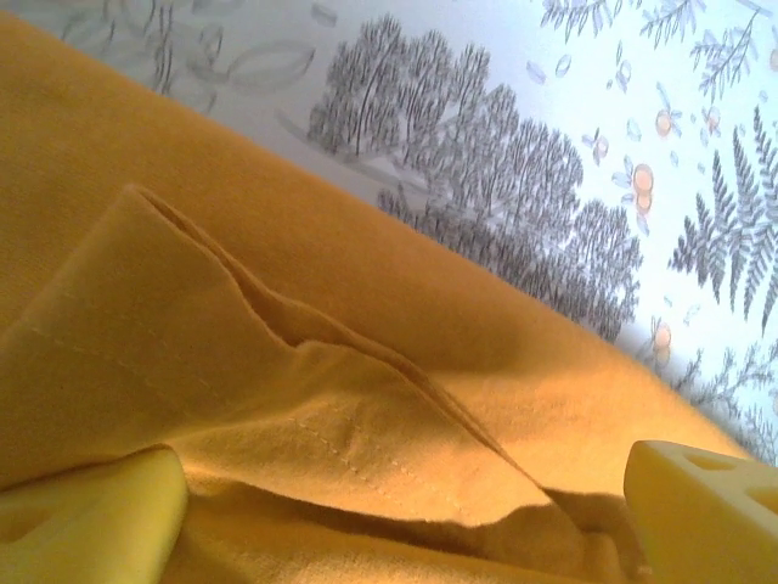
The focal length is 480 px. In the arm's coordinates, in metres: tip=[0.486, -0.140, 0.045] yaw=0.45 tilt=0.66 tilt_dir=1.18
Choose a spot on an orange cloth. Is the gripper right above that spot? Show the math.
Orange cloth: at (377, 414)
Going straight down, the gripper lands at: (371, 445)
Offset right in the image ≈ 0.001 m
Offset up in the image ≈ 0.007 m
Image right, in the arm's axes = (cos(yaw), sin(yaw)) = (cos(0.45), sin(0.45)) = (0.900, 0.435)
Image up, in the arm's axes = (-sin(yaw), cos(yaw)) = (-0.435, 0.900)
Move = offset right × image right + offset up × image up = 0.001 × (0.900, 0.435) + 0.007 × (-0.435, 0.900) = (-0.002, 0.007) m
New position = tip + move = (0.486, -0.140) + (-0.002, 0.007) = (0.484, -0.133) m
Distance to move = √((-0.002)² + 0.007²) = 0.007 m
Lined up (within 0.02 m)? 0.007 < 0.02, so yes
